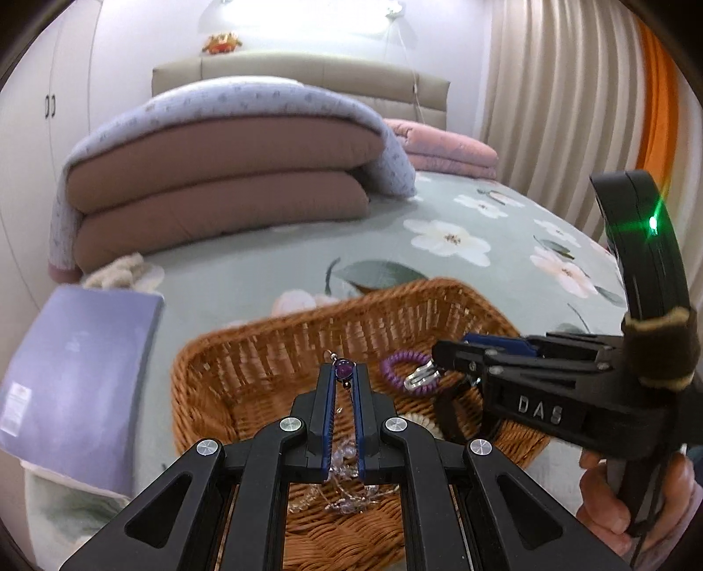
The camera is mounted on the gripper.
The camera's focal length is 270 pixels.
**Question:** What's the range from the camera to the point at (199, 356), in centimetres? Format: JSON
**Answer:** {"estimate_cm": 18.1}

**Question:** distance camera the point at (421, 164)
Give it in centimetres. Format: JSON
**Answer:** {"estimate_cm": 108.9}

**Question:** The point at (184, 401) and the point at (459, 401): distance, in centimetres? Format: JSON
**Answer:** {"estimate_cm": 21.9}

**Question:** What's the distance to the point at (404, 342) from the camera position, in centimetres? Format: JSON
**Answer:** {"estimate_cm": 27.0}

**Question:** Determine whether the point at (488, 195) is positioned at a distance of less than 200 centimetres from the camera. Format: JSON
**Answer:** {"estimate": true}

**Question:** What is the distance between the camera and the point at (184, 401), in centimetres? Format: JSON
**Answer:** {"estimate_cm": 14.6}

